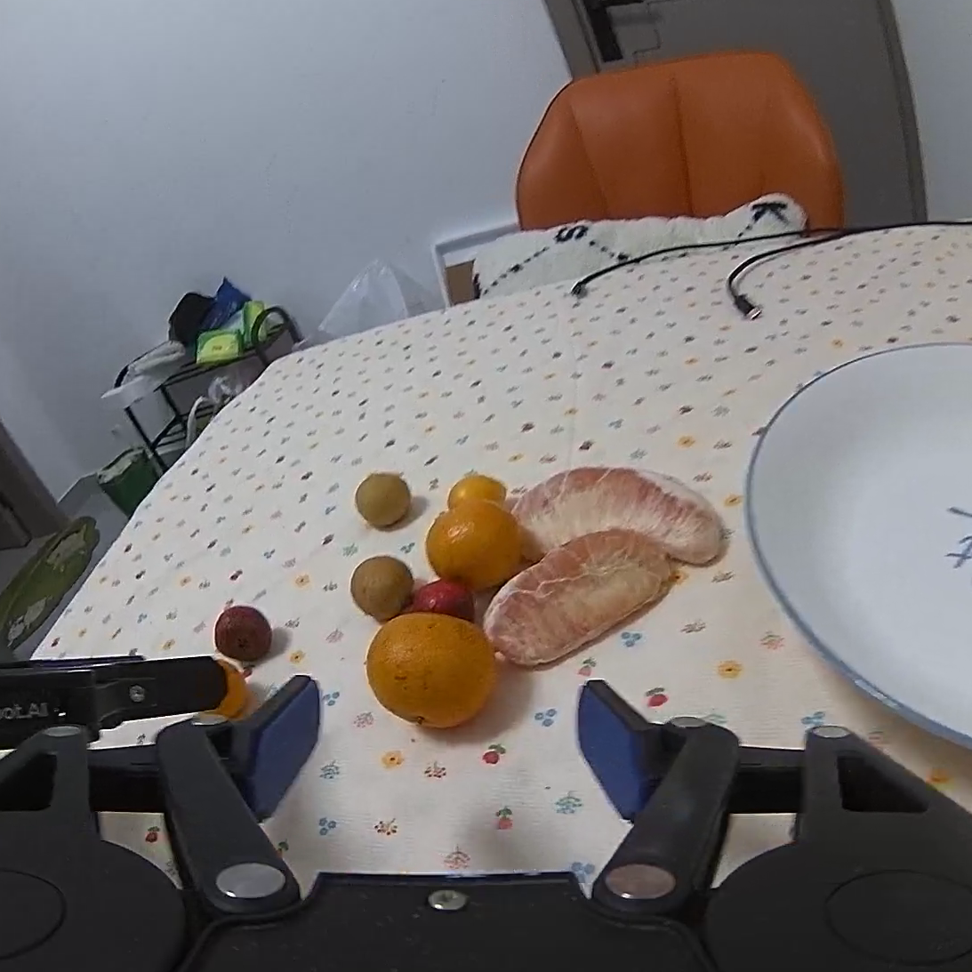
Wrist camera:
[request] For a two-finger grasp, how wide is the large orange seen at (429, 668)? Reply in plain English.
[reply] The real width of the large orange seen at (429, 668) is roughly 1.7 inches.
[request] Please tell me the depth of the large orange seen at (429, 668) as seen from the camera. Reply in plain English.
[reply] The large orange seen at (429, 668) has a depth from the camera of 8.2 inches.
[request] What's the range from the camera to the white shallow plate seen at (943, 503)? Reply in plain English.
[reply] From where the picture was taken, the white shallow plate seen at (943, 503) is about 8.2 inches away.
